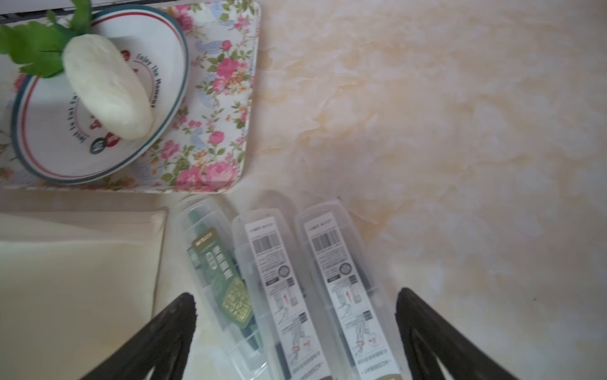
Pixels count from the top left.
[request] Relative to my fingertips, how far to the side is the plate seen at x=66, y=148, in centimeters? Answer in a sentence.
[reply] To be in line with the plate seen at x=66, y=148, the fingertips should slide 25 centimeters to the left.
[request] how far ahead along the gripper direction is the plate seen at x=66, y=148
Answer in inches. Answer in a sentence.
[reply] Along the tool axis, the plate seen at x=66, y=148 sits beyond the tool tip by 6 inches.
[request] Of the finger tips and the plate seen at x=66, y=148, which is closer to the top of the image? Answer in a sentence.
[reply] The plate seen at x=66, y=148 is closer to the top edge than the finger tips.
